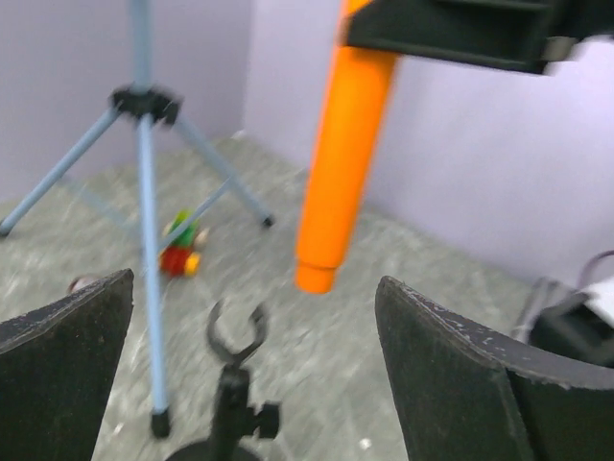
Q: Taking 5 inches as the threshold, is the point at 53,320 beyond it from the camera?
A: no
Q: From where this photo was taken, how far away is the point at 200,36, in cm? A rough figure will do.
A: Approximately 79 centimeters.
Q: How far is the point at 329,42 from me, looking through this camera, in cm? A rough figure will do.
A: Around 79 centimeters.
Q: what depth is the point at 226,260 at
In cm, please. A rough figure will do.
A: Looks like 61 centimeters.
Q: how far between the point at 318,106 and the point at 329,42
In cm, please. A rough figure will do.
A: My estimate is 12 centimeters.
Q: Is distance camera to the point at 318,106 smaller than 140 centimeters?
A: yes
